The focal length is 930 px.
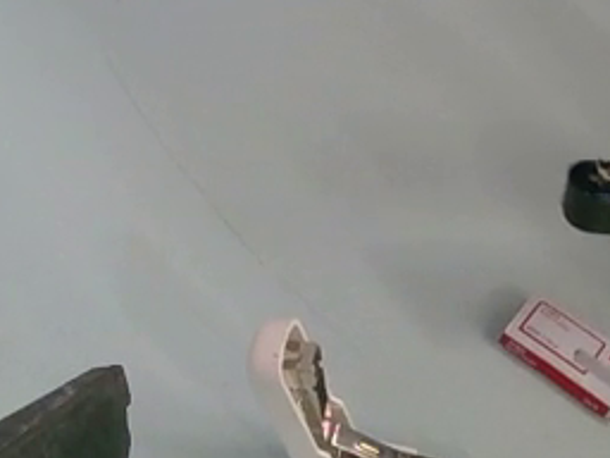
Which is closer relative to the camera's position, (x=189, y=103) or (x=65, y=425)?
(x=65, y=425)

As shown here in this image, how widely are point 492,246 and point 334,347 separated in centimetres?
11.9

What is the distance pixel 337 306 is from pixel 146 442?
121mm

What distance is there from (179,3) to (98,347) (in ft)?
0.859

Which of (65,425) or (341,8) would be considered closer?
(65,425)

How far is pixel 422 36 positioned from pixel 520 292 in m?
0.210

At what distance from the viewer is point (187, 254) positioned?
0.494m

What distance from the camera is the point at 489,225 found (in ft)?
1.764

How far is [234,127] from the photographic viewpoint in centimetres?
55.7

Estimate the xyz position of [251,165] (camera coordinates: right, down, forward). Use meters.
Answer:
(-0.029, -0.035, 0.540)

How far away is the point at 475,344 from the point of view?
48.4cm

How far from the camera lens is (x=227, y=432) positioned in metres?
0.433

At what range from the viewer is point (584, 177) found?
41.8cm

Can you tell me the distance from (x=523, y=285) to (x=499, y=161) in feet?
0.309

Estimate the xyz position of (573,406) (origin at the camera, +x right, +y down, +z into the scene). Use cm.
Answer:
(13.9, 9.2, 46.8)

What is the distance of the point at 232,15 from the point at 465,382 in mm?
293

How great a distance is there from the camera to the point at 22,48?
1.891ft

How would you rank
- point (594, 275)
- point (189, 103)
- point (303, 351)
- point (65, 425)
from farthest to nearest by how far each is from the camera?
point (189, 103), point (594, 275), point (303, 351), point (65, 425)

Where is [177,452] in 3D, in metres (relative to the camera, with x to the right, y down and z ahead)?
(-0.057, 0.101, 0.424)

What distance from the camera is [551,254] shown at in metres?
0.530

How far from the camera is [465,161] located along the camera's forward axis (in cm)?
56.7

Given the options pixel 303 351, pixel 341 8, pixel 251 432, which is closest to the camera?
pixel 303 351

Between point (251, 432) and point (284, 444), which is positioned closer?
point (284, 444)
